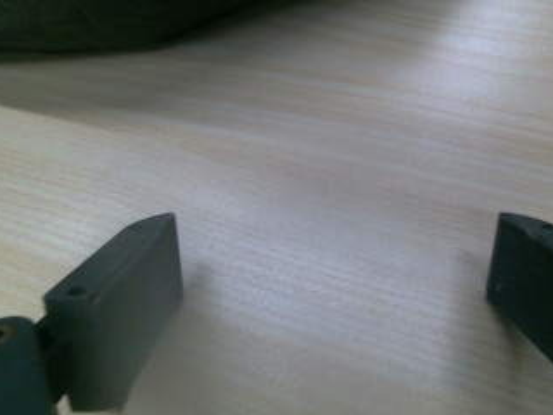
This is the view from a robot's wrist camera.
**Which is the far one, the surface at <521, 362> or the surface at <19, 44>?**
Between the surface at <521, 362> and the surface at <19, 44>, the more distant from the lens is the surface at <19, 44>.

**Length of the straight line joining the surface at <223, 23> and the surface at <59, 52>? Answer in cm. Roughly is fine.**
The distance separating the surface at <223, 23> and the surface at <59, 52> is roughly 7 cm.

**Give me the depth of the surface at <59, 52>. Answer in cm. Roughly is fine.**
Seen from the camera, the surface at <59, 52> lies at a depth of 17 cm.

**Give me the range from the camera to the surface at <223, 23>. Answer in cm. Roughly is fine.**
Along the camera's viewing axis, the surface at <223, 23> is 18 cm out.

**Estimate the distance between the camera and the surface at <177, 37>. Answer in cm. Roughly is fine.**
The distance from the camera to the surface at <177, 37> is 18 cm.

